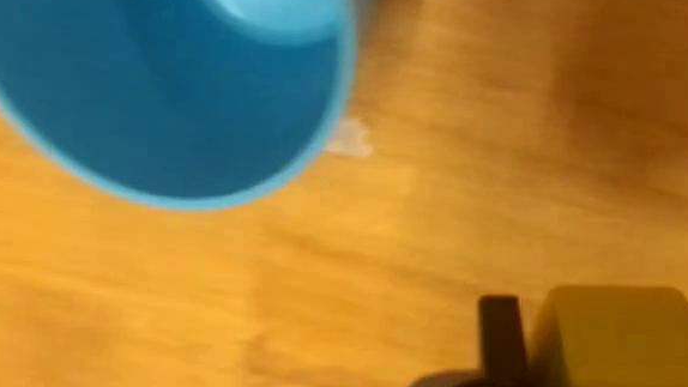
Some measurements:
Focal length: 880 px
I want to know how far the upright blue cup near (108,54) is from the camera.

0.225 m

Has the point at (393,294) got more than 0.2 m of space between it and the camera?

yes

Which sits in front relative to the camera, the point at (305,264) or the point at (154,94)?

the point at (154,94)

Q: distance between the point at (154,94) and the point at (572,303)?

0.121 m

Work out which of the point at (227,300) and the point at (572,303) is closer to the camera.

the point at (572,303)

Between the point at (469,358) and the point at (607,56), what's closest to the camera?

the point at (607,56)

